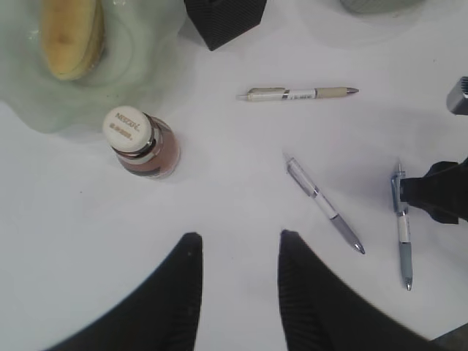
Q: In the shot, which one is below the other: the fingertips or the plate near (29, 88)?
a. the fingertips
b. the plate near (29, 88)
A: a
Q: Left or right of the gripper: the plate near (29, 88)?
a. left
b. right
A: a
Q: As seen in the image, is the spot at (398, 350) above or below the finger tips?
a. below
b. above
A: a
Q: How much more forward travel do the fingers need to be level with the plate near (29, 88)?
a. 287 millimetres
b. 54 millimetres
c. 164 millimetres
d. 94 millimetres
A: a
